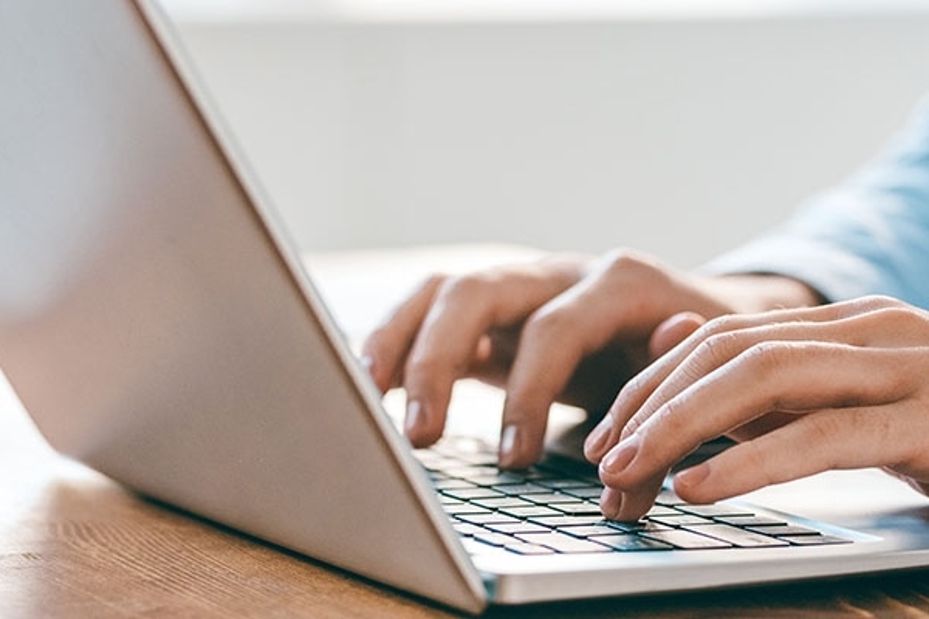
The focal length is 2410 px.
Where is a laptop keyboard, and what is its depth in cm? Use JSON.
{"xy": [578, 514], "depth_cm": 72.1}
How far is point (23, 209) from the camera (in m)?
0.71
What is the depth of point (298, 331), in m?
0.62
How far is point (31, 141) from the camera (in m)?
0.68
